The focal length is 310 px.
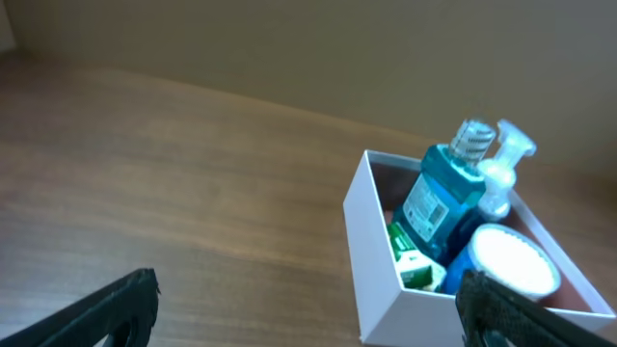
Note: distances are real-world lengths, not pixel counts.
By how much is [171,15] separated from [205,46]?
0.073m

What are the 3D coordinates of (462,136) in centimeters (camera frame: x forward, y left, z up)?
(29.6, -14.6, 3.6)

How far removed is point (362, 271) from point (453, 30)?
1.486 ft

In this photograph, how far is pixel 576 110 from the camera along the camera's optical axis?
61.0 centimetres

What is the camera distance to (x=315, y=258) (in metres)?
0.350

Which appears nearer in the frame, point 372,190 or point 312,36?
point 372,190

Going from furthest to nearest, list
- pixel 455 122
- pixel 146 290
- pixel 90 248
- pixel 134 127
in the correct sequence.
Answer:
pixel 455 122 > pixel 134 127 > pixel 90 248 > pixel 146 290

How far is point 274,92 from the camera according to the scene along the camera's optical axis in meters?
0.617

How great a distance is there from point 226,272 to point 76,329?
0.258 metres

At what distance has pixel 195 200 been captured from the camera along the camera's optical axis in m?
0.377

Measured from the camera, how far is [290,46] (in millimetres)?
563

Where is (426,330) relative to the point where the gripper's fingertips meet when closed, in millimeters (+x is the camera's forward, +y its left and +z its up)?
(169, -101, -99)

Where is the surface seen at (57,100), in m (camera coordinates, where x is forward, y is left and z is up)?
(0.477, 0.387, 0.113)

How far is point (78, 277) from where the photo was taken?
0.274 metres

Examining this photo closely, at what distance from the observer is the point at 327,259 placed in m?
0.352

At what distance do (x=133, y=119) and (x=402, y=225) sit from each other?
425 millimetres

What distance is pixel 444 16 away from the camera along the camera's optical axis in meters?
0.521

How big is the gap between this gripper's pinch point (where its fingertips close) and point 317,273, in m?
0.250

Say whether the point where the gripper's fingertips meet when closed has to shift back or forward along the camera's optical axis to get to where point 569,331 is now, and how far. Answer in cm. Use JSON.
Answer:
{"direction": "back", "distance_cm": 3.6}

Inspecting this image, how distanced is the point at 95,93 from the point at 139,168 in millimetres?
222

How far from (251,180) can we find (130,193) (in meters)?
0.146

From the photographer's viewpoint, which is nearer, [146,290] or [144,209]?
[146,290]

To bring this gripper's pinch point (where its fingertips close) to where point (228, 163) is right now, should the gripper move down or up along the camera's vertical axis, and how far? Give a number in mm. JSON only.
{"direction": "up", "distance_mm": 49}

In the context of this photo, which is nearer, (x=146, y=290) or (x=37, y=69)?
(x=146, y=290)

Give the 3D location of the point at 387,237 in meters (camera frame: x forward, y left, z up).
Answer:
(0.269, -0.067, -0.055)

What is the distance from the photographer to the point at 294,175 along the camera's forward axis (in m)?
0.460

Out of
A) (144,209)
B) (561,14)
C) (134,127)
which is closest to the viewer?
(144,209)
